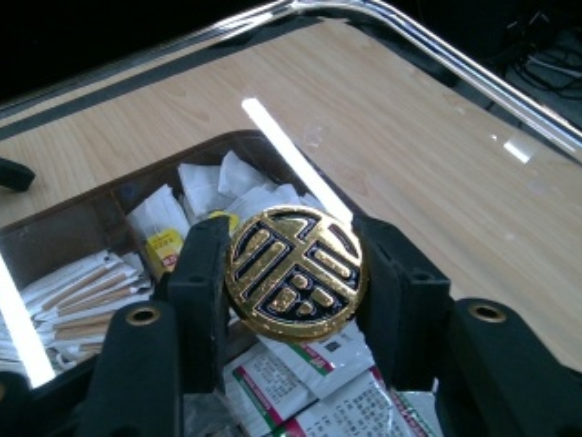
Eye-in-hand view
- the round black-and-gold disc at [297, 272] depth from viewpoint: 9 cm.
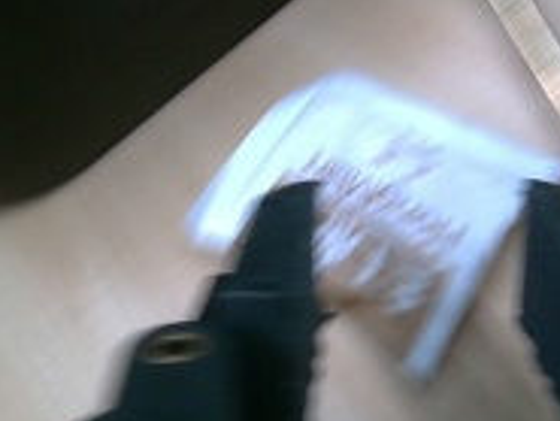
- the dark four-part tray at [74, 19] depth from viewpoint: 14 cm.
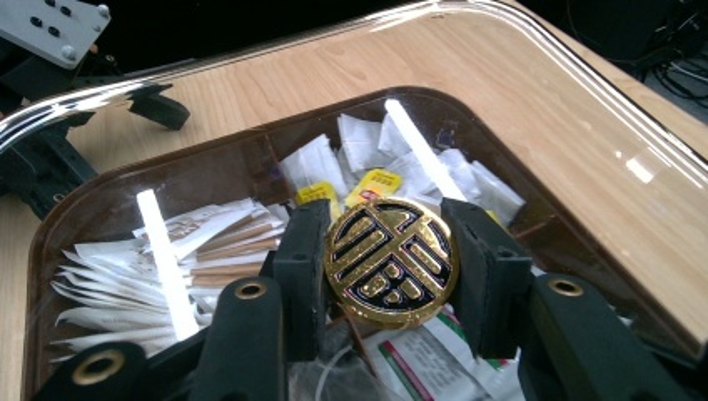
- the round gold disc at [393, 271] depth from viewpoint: 9 cm.
